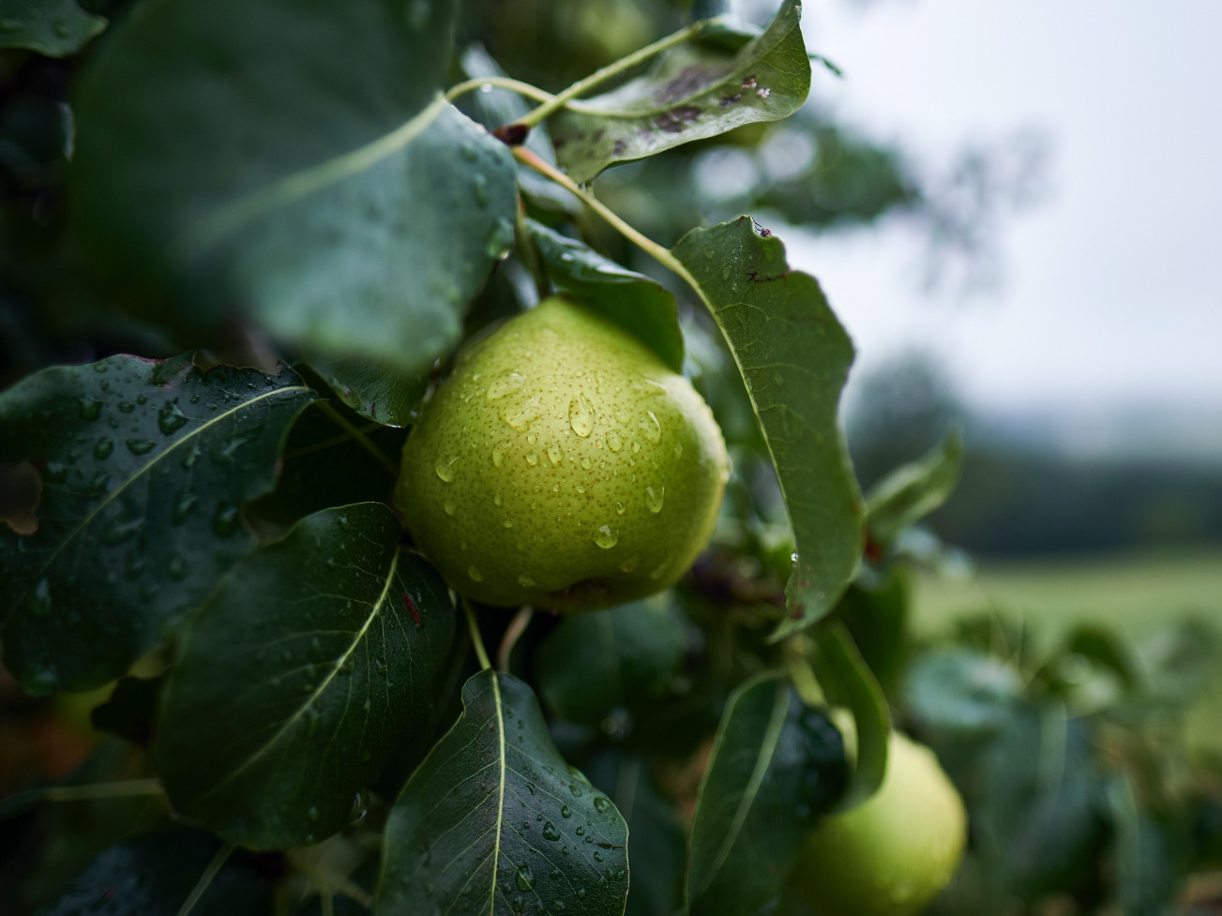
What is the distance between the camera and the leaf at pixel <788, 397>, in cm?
Depth: 16.5 centimetres.

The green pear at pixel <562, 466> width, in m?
Maybe 0.059 metres.

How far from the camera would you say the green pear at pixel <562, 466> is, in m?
Looks like 0.164 metres.

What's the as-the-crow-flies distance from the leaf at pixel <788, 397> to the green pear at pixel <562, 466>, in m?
Somewhere around 0.042 metres.

